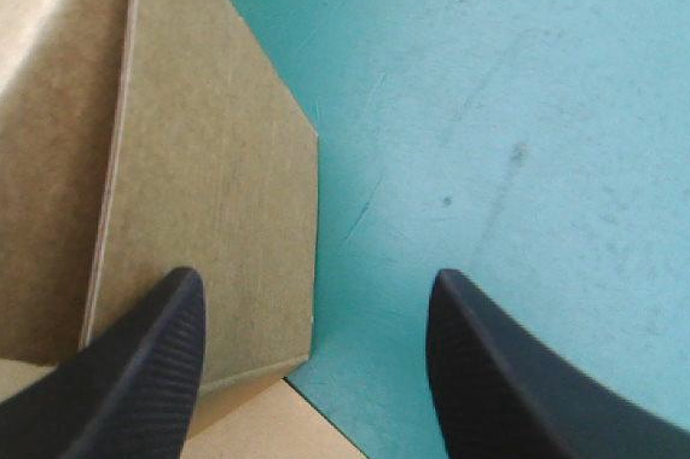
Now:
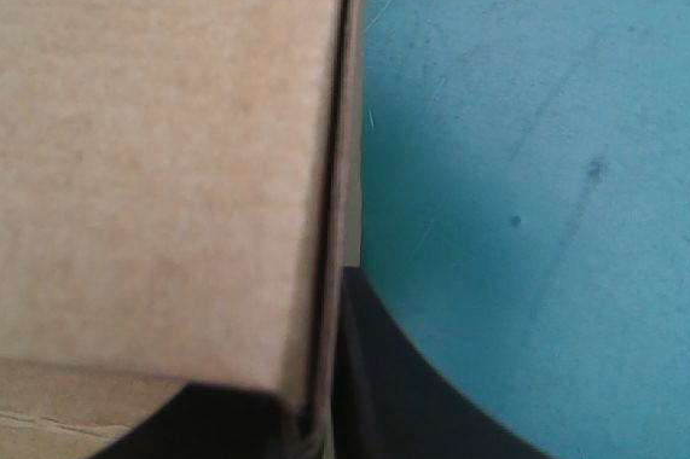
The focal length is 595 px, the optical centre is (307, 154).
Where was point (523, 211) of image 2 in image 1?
[454, 193]
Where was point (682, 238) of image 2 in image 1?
[597, 217]
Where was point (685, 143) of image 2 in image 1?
[597, 130]
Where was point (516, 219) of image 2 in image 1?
[447, 200]
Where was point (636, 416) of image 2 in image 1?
hidden
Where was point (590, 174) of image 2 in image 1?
[513, 159]
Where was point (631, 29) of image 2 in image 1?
[546, 32]
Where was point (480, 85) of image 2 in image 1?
[415, 79]
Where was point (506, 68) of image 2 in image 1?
[438, 65]
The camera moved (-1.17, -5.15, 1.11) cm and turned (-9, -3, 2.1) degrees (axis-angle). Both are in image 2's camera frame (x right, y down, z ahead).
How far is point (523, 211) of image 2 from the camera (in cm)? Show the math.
Match in image 1: (454, 193)
Lens distortion: small
With the camera's turn undone = (454, 193) rotated by (9, 3, -2.1) degrees = (488, 93)
Shift in y = 93 - 211 = -118 px
Pixels from centre = 93 - 154 = -61 px
Depth = (focal length * move down - pixels from centre * move ahead) / shift = (595 * (-5.15) - (-61) * 1.11) / (-118) = (-3064.25 - (-67.71)) / (-118) = -2996.54 / (-118) = 25.4 cm
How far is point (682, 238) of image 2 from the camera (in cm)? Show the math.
Match in image 1: (597, 217)
Lens distortion: small
With the camera's turn undone = (597, 217) rotated by (9, 3, -2.1) degrees = (636, 112)
Shift in y = 112 - 238 = -126 px
Pixels from centre = 112 - 154 = -42 px
Depth = (focal length * move down - pixels from centre * move ahead) / shift = (595 * (-5.15) - (-42) * 1.11) / (-126) = (-3064.25 - (-46.62)) / (-126) = -3017.63 / (-126) = 23.9 cm
